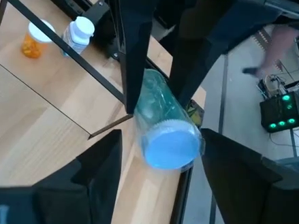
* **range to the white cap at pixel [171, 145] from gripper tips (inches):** 0.3
